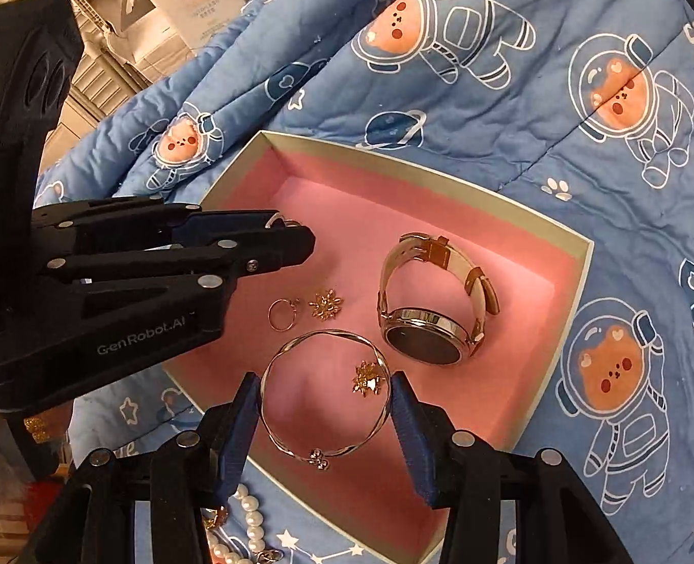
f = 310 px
In this image, the depth of the surface at (122, 113) is roughly 208 millimeters.
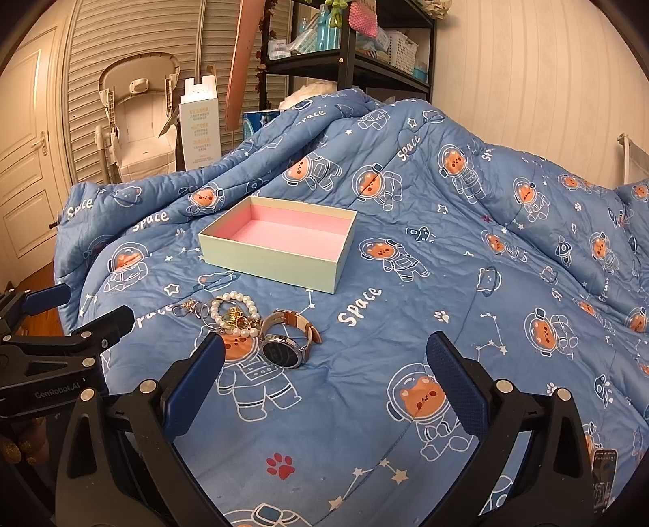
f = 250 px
In this image, the depth of the surface at (124, 239) is roughly 311 millimeters.
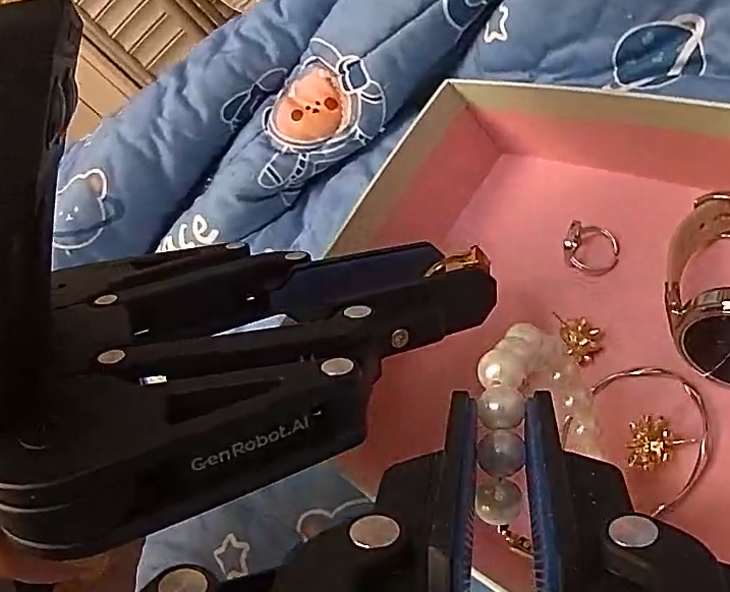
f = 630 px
In this image, the depth of the surface at (132, 316) is roughly 176 millimeters.
